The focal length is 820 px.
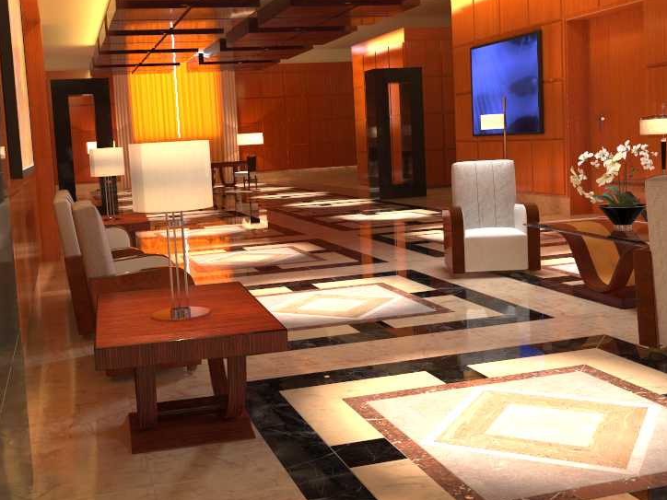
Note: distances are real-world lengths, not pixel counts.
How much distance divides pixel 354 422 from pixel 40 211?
6.66m

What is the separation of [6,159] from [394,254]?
523cm

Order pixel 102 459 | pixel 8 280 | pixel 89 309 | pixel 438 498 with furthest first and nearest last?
pixel 89 309, pixel 102 459, pixel 438 498, pixel 8 280

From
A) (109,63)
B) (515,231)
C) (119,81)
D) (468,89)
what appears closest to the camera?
(515,231)

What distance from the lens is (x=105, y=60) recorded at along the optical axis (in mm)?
18161

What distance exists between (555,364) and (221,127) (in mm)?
22687

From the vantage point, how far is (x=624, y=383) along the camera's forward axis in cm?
404

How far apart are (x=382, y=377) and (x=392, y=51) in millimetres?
14855

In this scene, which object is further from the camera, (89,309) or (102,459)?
(89,309)

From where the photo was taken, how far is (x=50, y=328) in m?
5.77

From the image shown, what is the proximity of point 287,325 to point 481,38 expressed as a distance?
8.98m

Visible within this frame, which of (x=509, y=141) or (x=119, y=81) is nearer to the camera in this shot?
(x=509, y=141)

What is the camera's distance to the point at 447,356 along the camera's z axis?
4627 millimetres

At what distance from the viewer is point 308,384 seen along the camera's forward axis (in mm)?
4208

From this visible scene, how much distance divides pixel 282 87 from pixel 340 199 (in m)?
11.2

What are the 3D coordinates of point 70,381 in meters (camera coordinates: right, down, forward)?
(-1.44, 0.72, 4.41)

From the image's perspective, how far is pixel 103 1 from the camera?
51.7 feet

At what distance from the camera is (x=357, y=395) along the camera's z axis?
400cm

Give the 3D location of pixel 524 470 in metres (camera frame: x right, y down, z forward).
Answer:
(0.70, 0.81, 3.07)

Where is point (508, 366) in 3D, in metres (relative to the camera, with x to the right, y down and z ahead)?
(0.91, 0.61, 4.39)

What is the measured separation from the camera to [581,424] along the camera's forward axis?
3.52 m

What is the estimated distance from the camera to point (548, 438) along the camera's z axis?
3372 mm

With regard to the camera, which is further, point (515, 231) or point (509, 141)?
point (509, 141)
